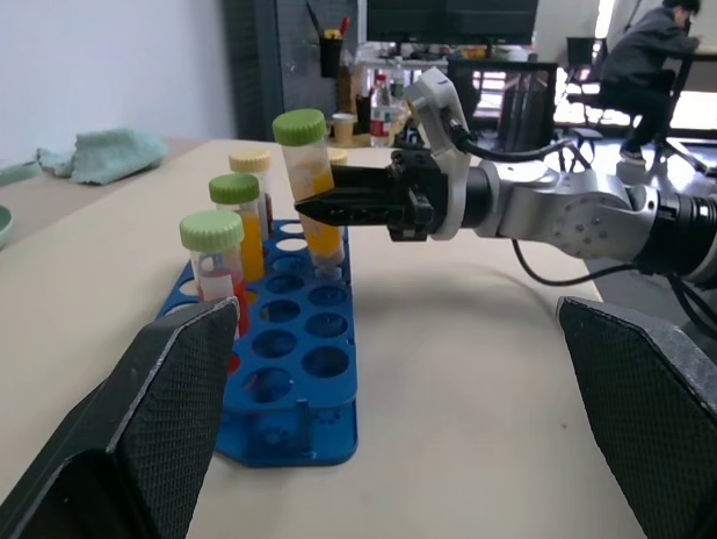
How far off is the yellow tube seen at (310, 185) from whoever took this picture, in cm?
30.7cm
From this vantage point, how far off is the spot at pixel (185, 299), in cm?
31.7cm
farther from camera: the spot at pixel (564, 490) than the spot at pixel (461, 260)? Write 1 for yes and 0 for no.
0
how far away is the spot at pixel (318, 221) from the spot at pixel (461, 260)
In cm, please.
19.3cm
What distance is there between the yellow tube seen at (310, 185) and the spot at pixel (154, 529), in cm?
26.1cm
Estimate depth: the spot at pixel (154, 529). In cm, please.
6.3cm
